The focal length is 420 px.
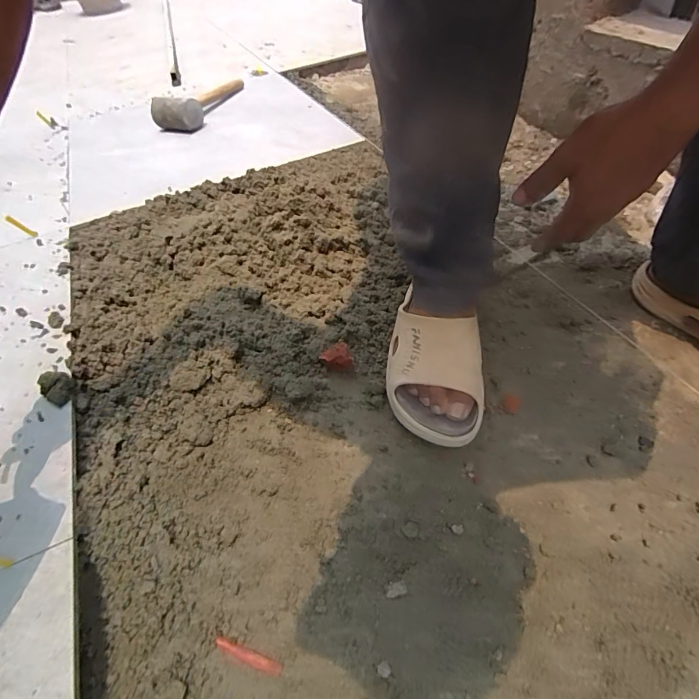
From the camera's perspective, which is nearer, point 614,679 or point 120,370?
point 614,679

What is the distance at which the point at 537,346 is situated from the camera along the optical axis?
533 millimetres

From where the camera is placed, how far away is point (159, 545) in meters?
0.39

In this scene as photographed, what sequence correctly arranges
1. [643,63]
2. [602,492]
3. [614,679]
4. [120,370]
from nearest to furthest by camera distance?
[614,679]
[602,492]
[120,370]
[643,63]

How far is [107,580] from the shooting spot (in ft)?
1.27

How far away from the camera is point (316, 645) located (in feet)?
1.16

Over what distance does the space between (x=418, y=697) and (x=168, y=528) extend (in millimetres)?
268

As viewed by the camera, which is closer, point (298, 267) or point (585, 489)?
point (585, 489)

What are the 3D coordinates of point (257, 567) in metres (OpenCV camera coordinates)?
(-0.087, 0.206, 0.398)

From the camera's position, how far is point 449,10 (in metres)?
0.32

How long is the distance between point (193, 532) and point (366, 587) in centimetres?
17.7

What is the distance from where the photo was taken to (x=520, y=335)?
0.55 metres

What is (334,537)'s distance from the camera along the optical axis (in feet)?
1.33

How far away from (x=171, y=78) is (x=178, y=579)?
139.3 centimetres

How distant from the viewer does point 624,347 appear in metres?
0.52

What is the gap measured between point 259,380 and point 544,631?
0.37 meters

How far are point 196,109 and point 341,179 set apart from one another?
50.2 cm

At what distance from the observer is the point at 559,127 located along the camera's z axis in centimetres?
85.1

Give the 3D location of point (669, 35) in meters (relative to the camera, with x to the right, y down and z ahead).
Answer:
(0.503, -0.494, 0.661)

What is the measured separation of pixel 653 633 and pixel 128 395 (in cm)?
56.5

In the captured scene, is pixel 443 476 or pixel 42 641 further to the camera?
pixel 443 476

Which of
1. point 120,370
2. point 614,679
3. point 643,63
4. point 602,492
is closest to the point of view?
point 614,679

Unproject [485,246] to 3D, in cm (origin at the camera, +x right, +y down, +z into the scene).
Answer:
(14.8, -11.2, 45.7)
